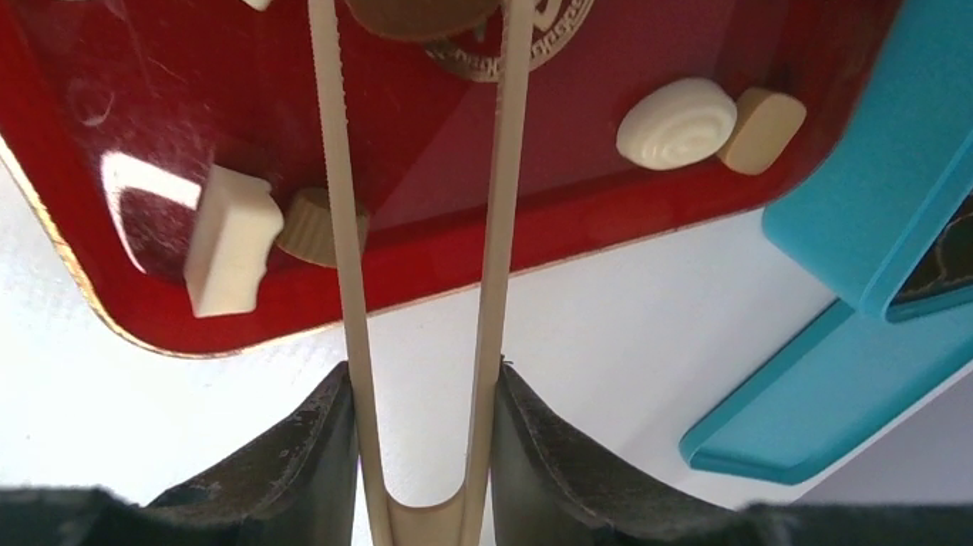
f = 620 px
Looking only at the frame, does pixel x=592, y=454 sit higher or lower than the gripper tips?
Pixel x=592, y=454 is lower in the frame.

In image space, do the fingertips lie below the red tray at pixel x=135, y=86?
Yes.

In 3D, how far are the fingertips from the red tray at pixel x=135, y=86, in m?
0.095 m, roughly.

